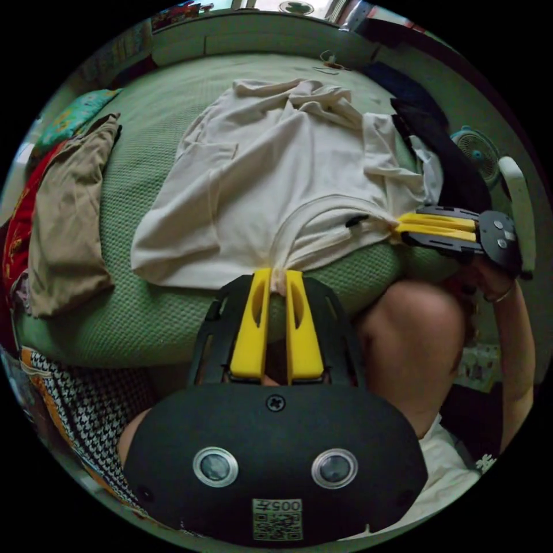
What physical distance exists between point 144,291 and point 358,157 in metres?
0.38

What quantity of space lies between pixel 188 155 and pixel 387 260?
1.035 ft

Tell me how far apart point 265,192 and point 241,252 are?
84 millimetres

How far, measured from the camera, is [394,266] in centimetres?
20.4

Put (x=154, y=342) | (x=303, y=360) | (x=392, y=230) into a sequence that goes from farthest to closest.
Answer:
(x=392, y=230)
(x=154, y=342)
(x=303, y=360)

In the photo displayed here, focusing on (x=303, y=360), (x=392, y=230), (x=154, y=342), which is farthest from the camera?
(x=392, y=230)

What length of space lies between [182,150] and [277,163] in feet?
0.47

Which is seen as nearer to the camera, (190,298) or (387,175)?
(190,298)

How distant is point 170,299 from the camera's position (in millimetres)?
163

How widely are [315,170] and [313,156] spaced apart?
22 millimetres

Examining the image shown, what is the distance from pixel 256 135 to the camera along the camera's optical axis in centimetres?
18.3

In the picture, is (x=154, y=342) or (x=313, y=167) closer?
(x=154, y=342)

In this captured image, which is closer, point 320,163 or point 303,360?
point 303,360

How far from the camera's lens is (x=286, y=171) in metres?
0.19

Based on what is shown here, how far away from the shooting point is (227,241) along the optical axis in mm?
180

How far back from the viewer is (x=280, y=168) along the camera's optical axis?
0.19 metres

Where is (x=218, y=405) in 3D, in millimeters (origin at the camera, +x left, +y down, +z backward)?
(22, 44, -45)

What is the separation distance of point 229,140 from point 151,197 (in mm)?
138

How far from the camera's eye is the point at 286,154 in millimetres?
192

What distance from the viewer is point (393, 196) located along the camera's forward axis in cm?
21.0

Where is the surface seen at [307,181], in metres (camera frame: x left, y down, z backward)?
(-0.039, -0.135, -0.197)

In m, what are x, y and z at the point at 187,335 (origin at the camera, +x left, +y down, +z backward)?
(0.106, 0.064, -0.164)

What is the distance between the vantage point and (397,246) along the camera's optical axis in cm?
20.6
